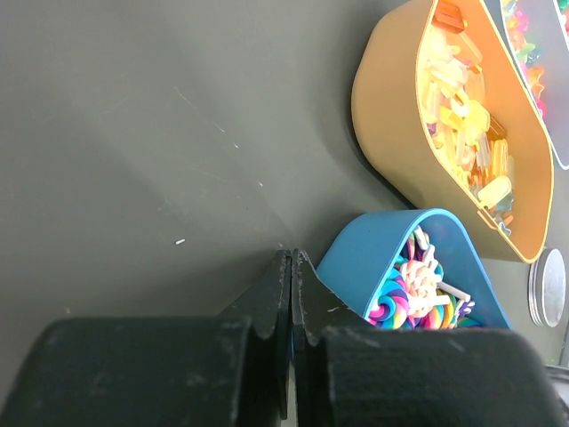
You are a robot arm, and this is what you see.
(1) Depth reading at pixel (113, 33) (millimetres)? Digits only.
Solution: 108
(2) Quick sanity check: pixel (196, 82) more than 300 millimeters out from the camera?
Solution: No.
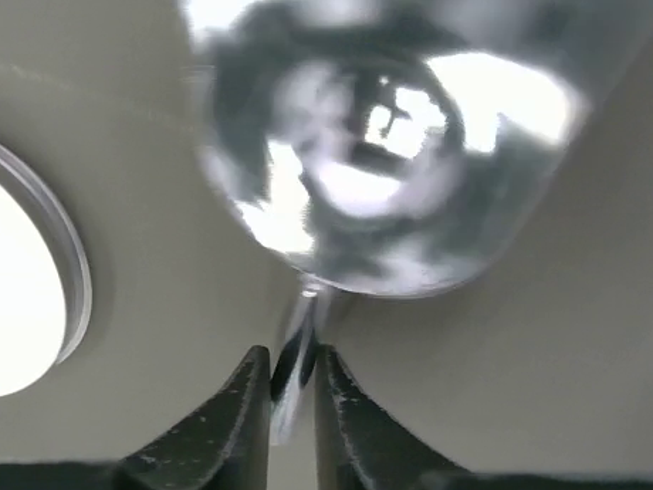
(3) Depth reading at pixel (571, 148) (millimetres)? Digits only.
Solution: 130
(4) Quick sanity check: pixel (330, 192) more than 220 millimeters out from the camera?
Solution: No.
